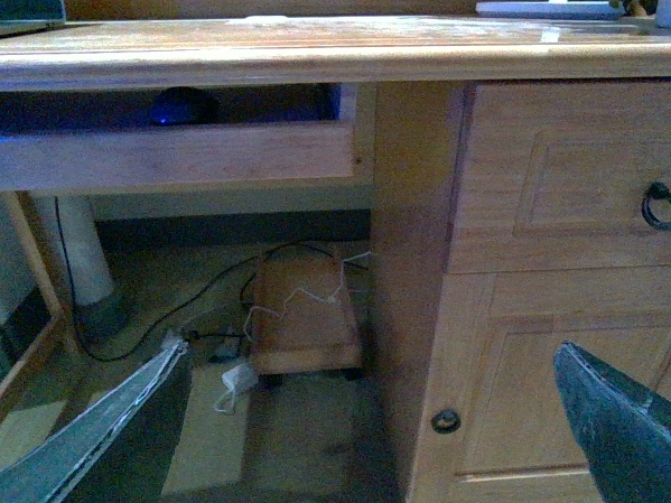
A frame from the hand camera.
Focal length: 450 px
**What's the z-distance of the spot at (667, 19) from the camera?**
489 mm

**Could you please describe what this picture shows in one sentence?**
It shows a wooden desk with an open space underneath holding cables and a wooden board-like object, with drawers or cupboards on the right and two dark gripper fingers at the bottom edges.

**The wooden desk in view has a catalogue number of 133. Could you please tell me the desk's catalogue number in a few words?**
Catalogue number 133.

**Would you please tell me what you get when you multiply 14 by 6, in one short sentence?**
Multiplying 14 by 6 gives 84.

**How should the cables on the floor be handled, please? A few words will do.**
Gently, without yanking or snagging them.

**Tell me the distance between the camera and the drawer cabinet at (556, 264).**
475 mm

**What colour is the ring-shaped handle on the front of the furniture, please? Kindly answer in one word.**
Black

